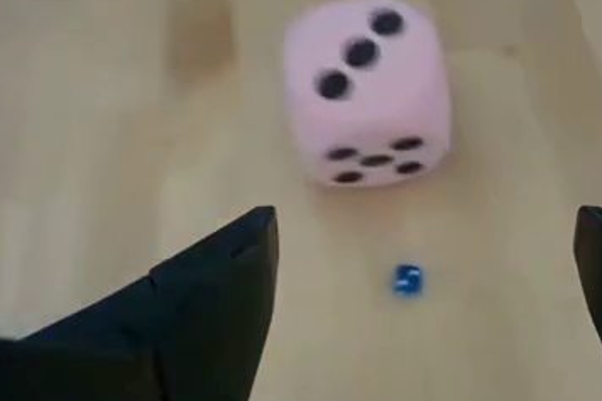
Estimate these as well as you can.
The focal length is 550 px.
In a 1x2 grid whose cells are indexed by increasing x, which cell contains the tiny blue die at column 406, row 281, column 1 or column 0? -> column 1
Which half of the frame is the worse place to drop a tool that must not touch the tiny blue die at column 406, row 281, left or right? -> right
